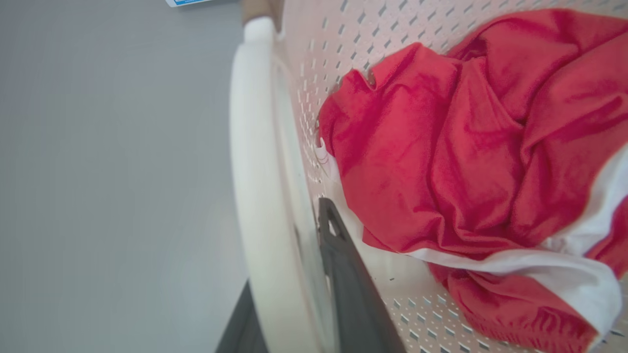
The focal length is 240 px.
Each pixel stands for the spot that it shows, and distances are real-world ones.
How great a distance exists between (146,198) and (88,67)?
0.870ft

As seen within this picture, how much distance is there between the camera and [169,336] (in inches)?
14.48

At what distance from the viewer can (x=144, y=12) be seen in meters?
0.42

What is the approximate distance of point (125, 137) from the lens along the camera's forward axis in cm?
40.2

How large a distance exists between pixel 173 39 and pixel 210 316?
47.9 cm

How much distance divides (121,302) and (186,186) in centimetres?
21.4

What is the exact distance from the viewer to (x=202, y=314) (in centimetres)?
37.5

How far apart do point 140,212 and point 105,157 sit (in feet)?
0.38

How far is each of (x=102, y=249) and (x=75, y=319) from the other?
124 millimetres

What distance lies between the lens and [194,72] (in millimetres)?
416

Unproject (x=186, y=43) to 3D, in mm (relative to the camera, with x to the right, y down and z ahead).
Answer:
(-225, -224, 419)

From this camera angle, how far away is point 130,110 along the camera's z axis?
0.41 meters

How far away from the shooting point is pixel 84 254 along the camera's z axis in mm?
379

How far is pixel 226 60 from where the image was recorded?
419 mm

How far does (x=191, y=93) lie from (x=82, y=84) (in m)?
0.20

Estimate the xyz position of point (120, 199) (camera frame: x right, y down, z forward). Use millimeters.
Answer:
(-323, 52, 392)

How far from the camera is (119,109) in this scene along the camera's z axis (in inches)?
15.97

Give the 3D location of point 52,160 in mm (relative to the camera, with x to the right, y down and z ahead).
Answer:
(-453, -14, 393)
